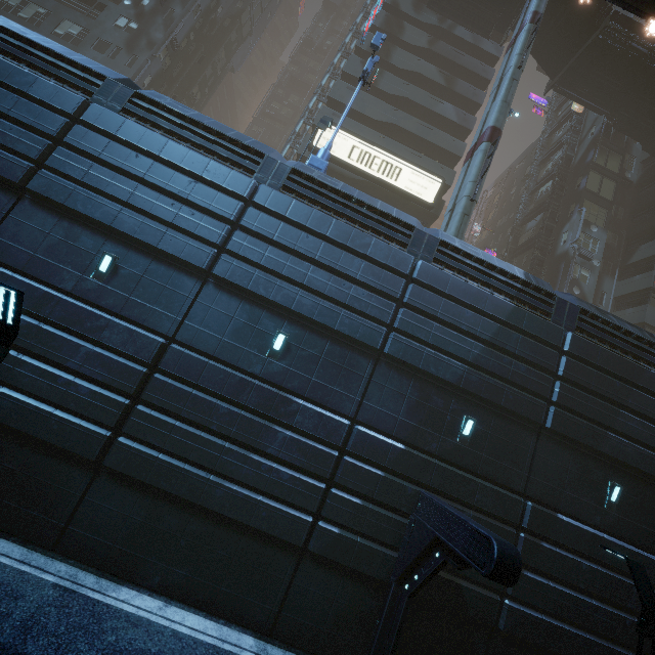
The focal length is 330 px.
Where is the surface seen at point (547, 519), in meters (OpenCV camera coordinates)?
(6.82, 5.96, 10.18)

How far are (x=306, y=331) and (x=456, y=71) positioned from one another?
3263 centimetres

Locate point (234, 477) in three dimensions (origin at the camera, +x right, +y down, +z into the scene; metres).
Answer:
(-2.57, 4.15, 9.07)

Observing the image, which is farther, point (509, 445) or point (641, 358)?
point (641, 358)

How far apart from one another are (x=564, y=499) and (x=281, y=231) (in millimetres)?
12663

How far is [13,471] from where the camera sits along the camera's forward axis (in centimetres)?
850

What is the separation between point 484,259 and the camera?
12359 mm

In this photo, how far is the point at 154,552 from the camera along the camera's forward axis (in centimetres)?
861

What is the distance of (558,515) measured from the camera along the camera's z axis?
33.8 ft

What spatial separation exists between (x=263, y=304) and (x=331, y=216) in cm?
410

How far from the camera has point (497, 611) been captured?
944 centimetres

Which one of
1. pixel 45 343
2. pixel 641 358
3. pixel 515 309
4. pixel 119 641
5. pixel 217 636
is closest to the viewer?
pixel 119 641

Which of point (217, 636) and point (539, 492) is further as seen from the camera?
point (539, 492)

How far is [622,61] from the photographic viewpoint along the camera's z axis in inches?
969

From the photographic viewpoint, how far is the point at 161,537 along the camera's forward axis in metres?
8.70

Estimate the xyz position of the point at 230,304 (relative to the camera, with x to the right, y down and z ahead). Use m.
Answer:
(-3.02, -0.72, 10.23)

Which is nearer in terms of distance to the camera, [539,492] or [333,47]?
[539,492]

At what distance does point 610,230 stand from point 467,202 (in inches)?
916

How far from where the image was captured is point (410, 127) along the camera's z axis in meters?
26.8

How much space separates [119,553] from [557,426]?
1348 cm

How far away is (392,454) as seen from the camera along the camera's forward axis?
9.85 m

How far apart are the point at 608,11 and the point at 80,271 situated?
36421 mm

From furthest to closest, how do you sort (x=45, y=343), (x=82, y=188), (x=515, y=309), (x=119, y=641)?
(x=515, y=309) > (x=82, y=188) > (x=45, y=343) > (x=119, y=641)
